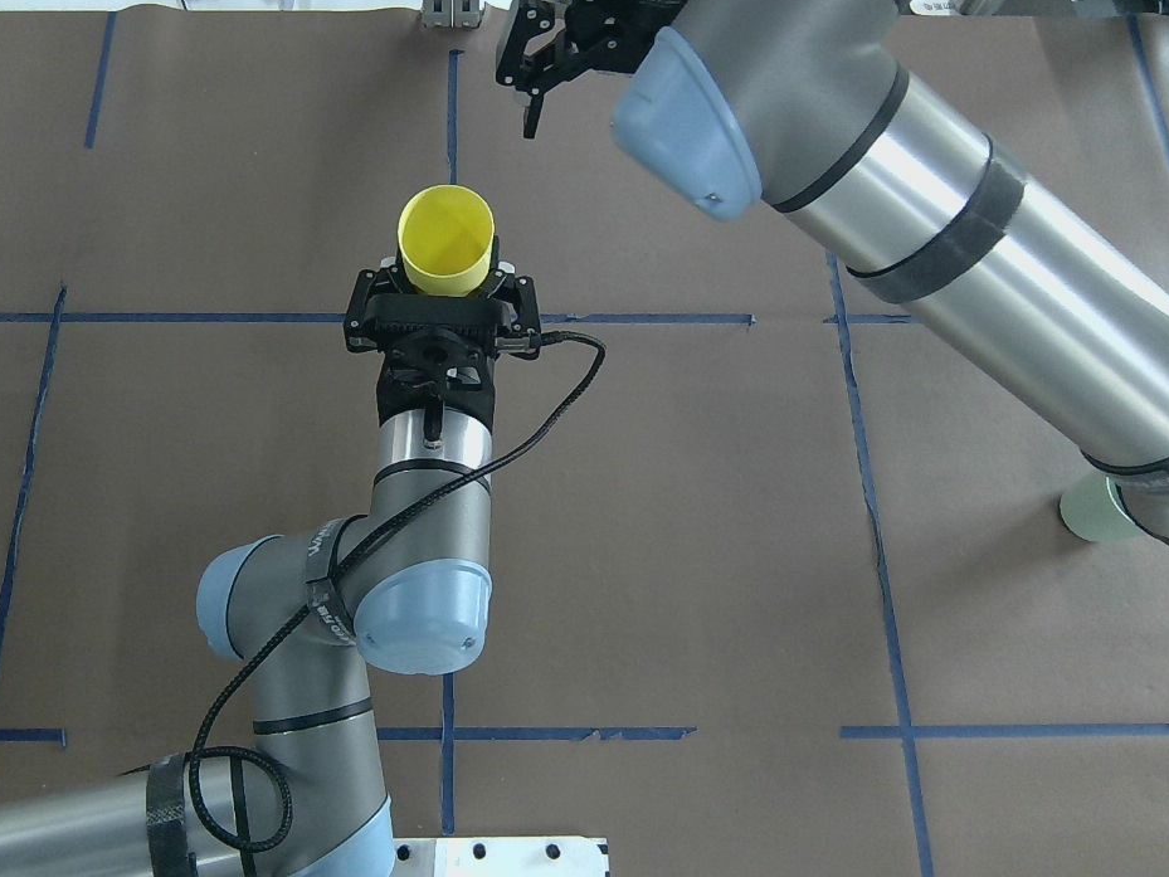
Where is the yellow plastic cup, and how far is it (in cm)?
(446, 233), 63.2 cm
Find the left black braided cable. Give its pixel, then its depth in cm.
(213, 696), 76.4 cm
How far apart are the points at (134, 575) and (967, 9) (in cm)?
114.4
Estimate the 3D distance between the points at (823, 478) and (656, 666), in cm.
24.5
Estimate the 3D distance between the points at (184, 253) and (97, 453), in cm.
23.0
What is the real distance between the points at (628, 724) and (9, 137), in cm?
89.3
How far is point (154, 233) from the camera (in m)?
0.932
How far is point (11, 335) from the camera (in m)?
0.890
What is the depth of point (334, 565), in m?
0.519
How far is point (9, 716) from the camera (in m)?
0.760
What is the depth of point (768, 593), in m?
0.800
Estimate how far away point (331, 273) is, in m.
0.916
